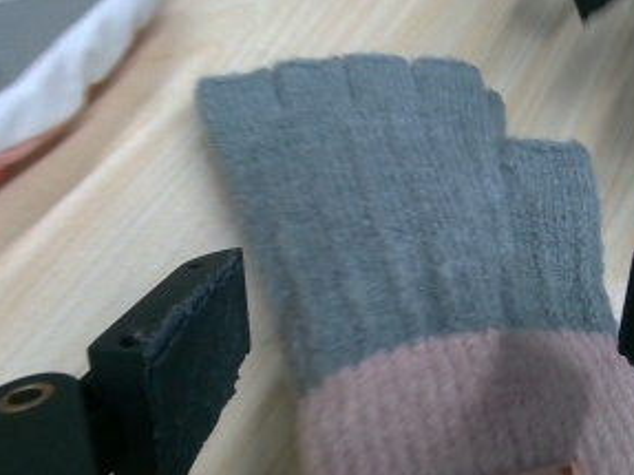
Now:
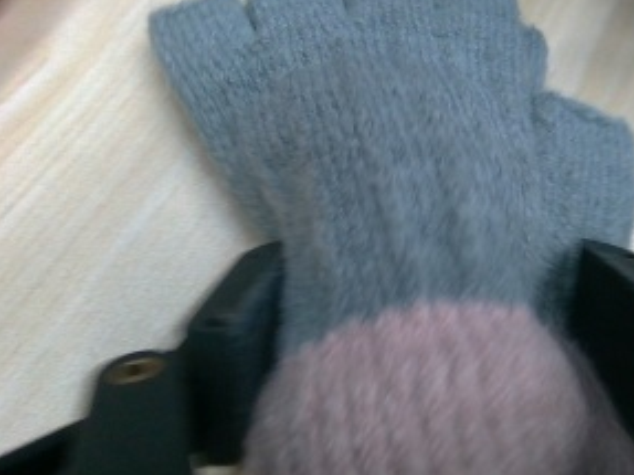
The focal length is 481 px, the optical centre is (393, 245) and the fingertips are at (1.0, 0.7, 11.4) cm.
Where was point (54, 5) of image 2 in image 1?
[163, 67]
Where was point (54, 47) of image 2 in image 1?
[163, 101]
